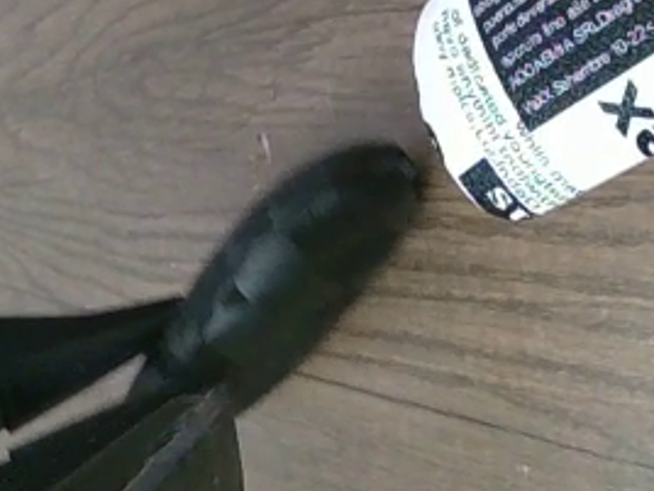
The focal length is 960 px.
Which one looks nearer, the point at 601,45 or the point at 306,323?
the point at 601,45

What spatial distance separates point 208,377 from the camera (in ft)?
0.965

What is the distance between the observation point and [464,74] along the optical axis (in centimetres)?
20.9

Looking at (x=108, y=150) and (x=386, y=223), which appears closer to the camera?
(x=386, y=223)

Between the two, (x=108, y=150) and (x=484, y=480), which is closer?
(x=484, y=480)

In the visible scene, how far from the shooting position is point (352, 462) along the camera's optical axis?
34.7 cm

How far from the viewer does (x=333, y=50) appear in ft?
1.001

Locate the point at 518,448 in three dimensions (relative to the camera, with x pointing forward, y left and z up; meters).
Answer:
(0.279, -0.056, -0.058)

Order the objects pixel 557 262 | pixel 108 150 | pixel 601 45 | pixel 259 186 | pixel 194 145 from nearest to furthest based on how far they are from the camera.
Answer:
pixel 601 45
pixel 557 262
pixel 259 186
pixel 194 145
pixel 108 150

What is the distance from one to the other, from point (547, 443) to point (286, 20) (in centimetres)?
15.9

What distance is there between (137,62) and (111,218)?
81mm

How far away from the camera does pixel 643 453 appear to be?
243 mm

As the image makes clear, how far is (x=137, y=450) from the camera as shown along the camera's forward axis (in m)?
0.087

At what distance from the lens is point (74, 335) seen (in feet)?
0.945

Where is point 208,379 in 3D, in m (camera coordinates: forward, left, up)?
(0.295, 0.033, -0.038)

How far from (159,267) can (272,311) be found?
15.7cm

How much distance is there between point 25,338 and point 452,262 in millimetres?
119

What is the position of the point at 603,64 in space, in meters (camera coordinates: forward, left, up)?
(0.178, -0.054, 0.035)

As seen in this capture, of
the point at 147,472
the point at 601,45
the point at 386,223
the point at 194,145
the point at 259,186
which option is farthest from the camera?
the point at 194,145

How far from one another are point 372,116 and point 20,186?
0.293 m

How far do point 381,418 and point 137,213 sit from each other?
16.2 centimetres

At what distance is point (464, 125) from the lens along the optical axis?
21.5cm

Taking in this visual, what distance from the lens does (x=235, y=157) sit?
1.192 ft
